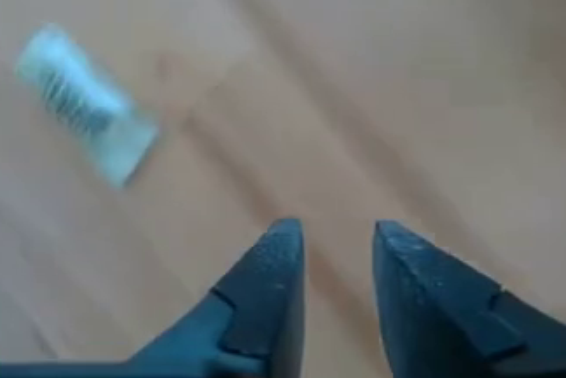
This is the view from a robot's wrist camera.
Operator: To center the gripper on the single sachet, go left or right?
Robot: left
